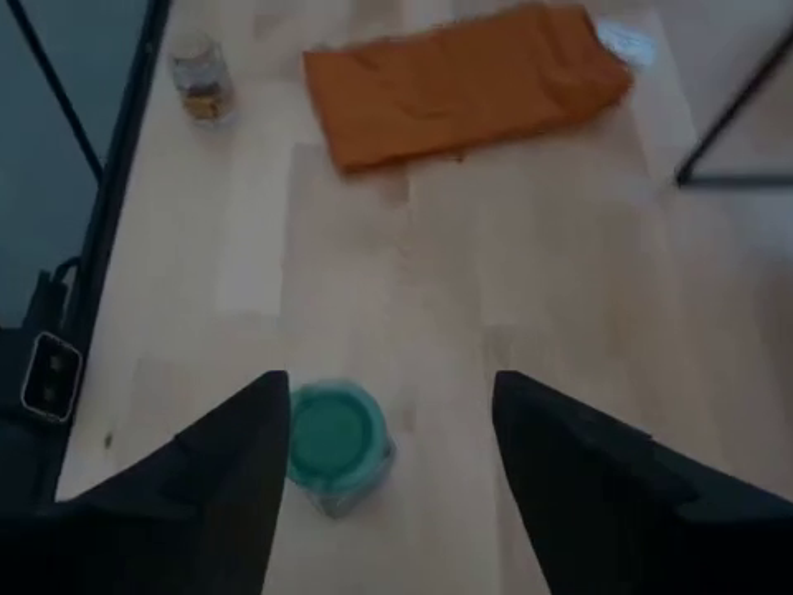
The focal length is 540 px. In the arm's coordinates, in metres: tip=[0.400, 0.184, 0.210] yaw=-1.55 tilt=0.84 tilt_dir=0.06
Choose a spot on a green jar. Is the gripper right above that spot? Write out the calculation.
Green jar: pixel (337, 438)
Spot straight below the gripper: (377, 506)
Gap right in the picture ~ -0.017 m
Gap up in the picture ~ 0.012 m
Picture right, in the arm's axes = (cos(yaw), sin(yaw)) = (cos(-1.55), sin(-1.55)) = (0.021, -1.000)
Picture up, in the arm's axes = (-sin(yaw), cos(yaw)) = (1.000, 0.021)
Move = gap right * picture right + gap up * picture up = -0.017 * (0.021, -1.000) + 0.012 * (1.000, 0.021) = (0.012, 0.017) m
New position = tip + move = (0.400, 0.184) + (0.012, 0.017) = (0.412, 0.201) m
Distance to move = sqrt(0.012**2 + 0.017**2) = 0.021 m
Lined up (within 0.02 m)? 0.021 >= 0.02, so no
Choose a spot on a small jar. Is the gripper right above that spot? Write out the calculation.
Small jar: pixel (202, 75)
Spot straight below the gripper: (377, 506)
Gap right in the picture ~ -0.115 m
Gap up in the picture ~ 0.277 m
Picture right, in the arm's axes = (cos(yaw), sin(yaw)) = (cos(-1.55), sin(-1.55)) = (0.021, -1.000)
Picture up, in the arm's axes = (-sin(yaw), cos(yaw)) = (1.000, 0.021)
Move = gap right * picture right + gap up * picture up = -0.115 * (0.021, -1.000) + 0.277 * (1.000, 0.021) = (0.275, 0.121) m
New position = tip + move = (0.400, 0.184) + (0.275, 0.121) = (0.675, 0.305) m
Distance to move = sqrt(0.275**2 + 0.121**2) = 0.300 m
Lined up (within 0.02 m)? 0.300 >= 0.02, so no
